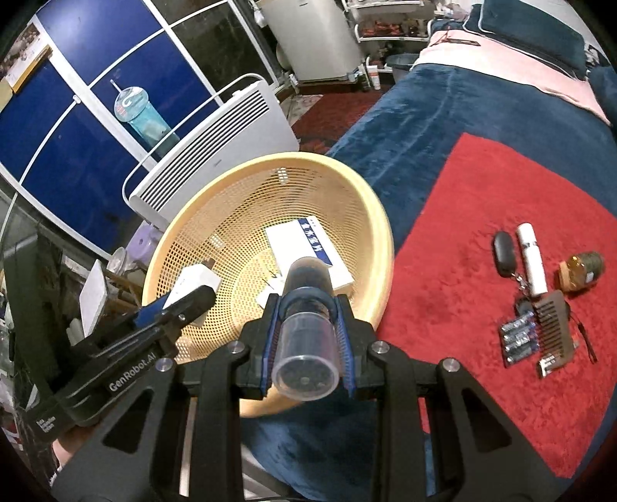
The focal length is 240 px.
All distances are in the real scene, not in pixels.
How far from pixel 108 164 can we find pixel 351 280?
148.7 cm

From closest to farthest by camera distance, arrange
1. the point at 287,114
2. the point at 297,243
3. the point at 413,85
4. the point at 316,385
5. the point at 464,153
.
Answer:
the point at 316,385, the point at 297,243, the point at 464,153, the point at 413,85, the point at 287,114

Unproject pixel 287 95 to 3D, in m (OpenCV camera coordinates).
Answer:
(-0.137, -1.269, 1.708)

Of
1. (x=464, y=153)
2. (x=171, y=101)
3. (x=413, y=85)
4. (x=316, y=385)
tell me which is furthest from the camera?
(x=171, y=101)

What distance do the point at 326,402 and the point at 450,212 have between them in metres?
0.27

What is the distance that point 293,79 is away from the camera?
1552 mm

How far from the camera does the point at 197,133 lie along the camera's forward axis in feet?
2.50

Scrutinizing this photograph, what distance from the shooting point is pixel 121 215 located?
115.8cm

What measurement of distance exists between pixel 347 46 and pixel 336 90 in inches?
14.54

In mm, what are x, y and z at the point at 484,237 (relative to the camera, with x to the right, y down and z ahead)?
(221, -12, 230)

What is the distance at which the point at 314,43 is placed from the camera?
44.09 inches

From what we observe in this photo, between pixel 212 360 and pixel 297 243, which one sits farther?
pixel 297 243

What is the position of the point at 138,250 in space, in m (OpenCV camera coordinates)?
(-0.887, 0.022, 1.048)

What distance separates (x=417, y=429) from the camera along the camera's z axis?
4.3cm

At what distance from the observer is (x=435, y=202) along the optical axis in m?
0.27

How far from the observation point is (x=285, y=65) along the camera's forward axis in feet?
4.96

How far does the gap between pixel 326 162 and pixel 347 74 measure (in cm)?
154.3

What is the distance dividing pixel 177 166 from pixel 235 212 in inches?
26.39

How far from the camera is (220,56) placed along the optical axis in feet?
3.96

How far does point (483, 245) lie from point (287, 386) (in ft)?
0.90

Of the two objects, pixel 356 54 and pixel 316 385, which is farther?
pixel 356 54

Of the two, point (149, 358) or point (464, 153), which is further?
point (464, 153)

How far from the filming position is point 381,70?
1183 millimetres
